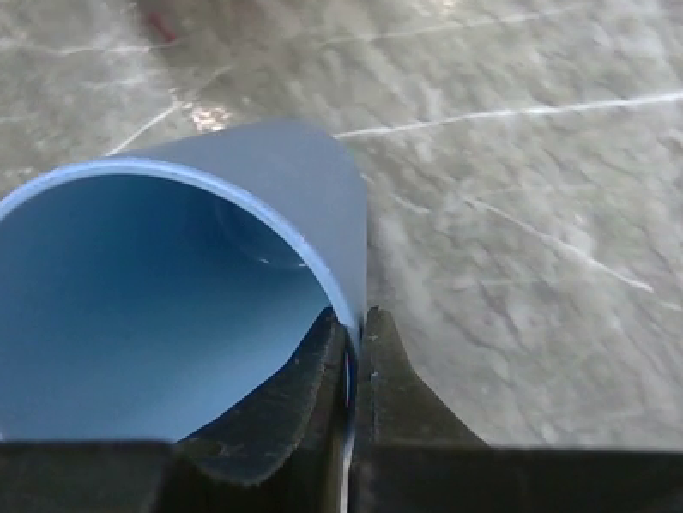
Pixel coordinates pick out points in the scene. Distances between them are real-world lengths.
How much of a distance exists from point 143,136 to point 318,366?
0.772ft

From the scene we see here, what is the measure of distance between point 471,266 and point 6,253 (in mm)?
205

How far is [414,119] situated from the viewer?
296 mm

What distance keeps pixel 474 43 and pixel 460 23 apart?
0.035 ft

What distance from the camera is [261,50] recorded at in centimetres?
29.9

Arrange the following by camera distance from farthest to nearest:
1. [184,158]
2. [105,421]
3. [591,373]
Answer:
[591,373]
[105,421]
[184,158]

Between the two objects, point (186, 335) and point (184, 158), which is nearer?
point (184, 158)

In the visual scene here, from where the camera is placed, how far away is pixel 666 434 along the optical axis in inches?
12.05

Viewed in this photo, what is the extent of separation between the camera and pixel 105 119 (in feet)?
1.029

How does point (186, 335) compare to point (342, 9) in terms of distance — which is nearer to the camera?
point (186, 335)

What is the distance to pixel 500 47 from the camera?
28.6 cm

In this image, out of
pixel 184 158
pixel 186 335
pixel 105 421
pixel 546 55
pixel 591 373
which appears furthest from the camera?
pixel 591 373

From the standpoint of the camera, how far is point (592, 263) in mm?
297

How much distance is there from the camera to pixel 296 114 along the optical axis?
0.991 feet

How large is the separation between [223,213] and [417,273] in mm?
94

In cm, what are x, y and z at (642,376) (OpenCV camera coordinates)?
(13.8, 5.5, 30.3)

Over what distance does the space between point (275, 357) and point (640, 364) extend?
0.595 feet

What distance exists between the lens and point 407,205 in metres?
0.303

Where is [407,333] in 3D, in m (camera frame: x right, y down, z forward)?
(0.031, 0.036, 0.313)

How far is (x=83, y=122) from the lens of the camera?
1.035 ft

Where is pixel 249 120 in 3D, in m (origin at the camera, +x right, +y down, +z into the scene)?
(-0.041, -0.061, 0.305)

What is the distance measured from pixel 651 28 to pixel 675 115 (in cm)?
3.9

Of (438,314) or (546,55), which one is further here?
(438,314)
